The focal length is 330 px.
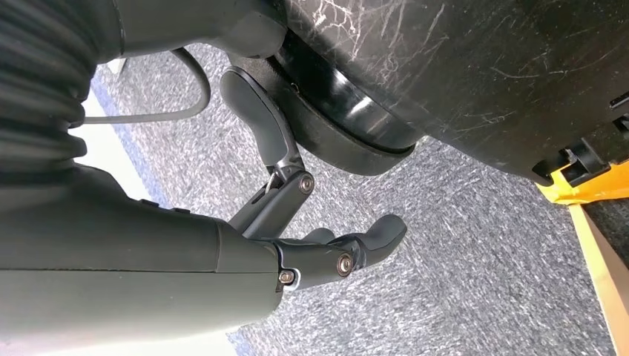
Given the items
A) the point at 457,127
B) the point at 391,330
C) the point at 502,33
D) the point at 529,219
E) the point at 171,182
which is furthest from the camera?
the point at 171,182

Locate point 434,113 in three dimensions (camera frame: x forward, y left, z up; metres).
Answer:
(0.087, -0.032, 0.017)

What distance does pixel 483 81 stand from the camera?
8.0cm

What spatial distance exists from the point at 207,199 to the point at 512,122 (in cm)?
50.0

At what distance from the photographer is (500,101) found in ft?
0.285

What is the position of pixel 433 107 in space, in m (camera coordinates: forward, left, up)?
(0.086, -0.031, 0.018)

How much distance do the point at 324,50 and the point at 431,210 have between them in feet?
1.080

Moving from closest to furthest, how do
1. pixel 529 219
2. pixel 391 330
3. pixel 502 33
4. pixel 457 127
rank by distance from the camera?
pixel 502 33, pixel 457 127, pixel 529 219, pixel 391 330

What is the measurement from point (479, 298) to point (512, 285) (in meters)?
0.037

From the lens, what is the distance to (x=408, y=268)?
1.293 ft

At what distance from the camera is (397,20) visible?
6.9 centimetres

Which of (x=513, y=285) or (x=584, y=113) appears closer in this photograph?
(x=584, y=113)

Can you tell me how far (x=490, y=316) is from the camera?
0.350m

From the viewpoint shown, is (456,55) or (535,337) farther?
(535,337)

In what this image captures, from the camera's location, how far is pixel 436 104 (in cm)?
8.5

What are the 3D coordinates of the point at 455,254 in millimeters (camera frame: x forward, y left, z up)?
(364, -155, -85)

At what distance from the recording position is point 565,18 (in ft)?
0.228

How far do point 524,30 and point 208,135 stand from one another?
49.6cm

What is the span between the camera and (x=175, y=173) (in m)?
0.574

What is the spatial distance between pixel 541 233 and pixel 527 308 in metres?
0.080

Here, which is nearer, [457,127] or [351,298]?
[457,127]

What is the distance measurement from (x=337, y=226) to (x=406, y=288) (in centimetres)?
11.3

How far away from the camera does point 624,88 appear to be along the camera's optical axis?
9.2 centimetres
